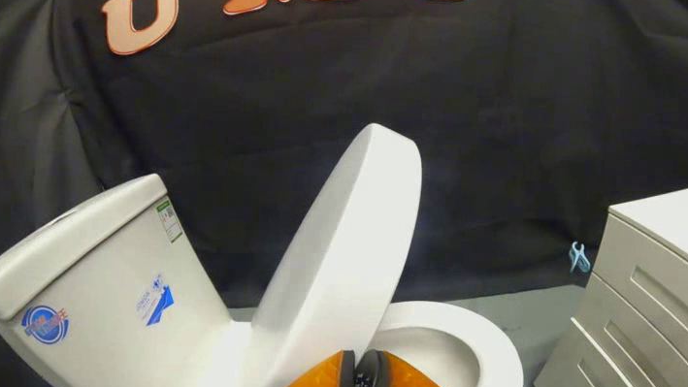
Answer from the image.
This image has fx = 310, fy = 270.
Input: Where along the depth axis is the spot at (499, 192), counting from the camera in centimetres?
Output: 110 centimeters.
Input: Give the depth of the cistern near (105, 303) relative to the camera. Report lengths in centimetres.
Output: 27 centimeters.
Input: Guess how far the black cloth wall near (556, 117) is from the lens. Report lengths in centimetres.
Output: 94 centimeters.
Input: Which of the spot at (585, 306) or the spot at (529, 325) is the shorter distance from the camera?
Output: The spot at (585, 306).
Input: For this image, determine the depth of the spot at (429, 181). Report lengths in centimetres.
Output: 109 centimeters.
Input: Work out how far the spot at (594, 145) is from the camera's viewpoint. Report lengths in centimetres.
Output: 95 centimeters.
